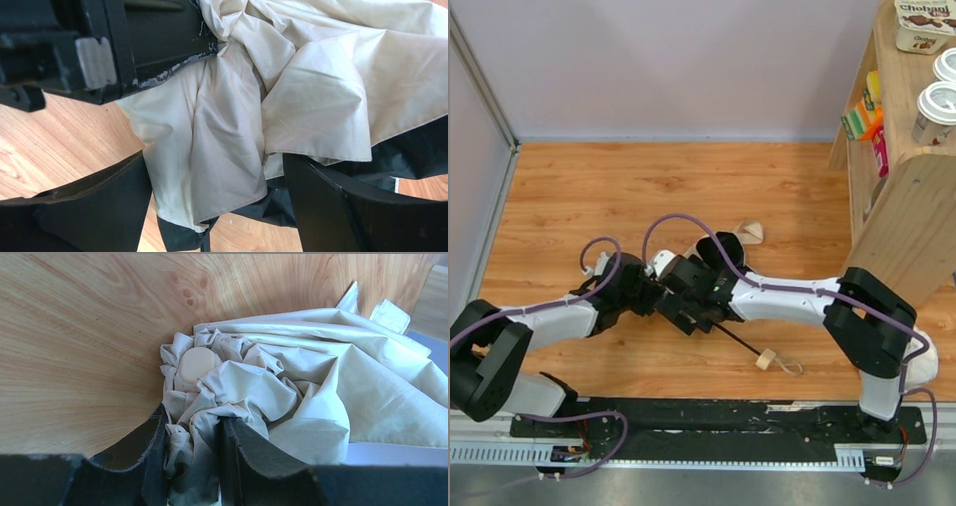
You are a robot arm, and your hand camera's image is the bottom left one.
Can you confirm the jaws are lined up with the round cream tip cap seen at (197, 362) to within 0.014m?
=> no
